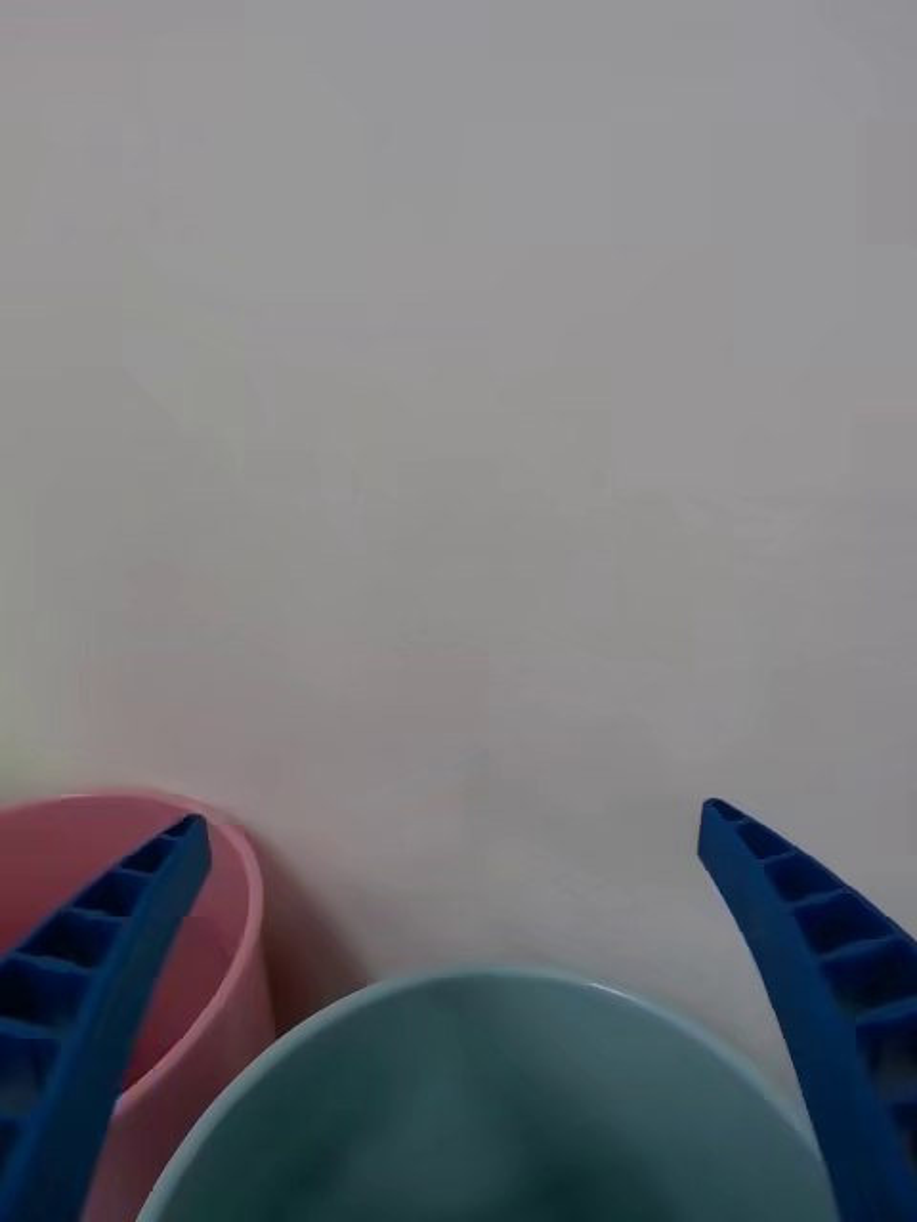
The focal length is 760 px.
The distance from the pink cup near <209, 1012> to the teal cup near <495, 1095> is 9.3 cm.
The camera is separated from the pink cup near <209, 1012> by 22.0 cm.
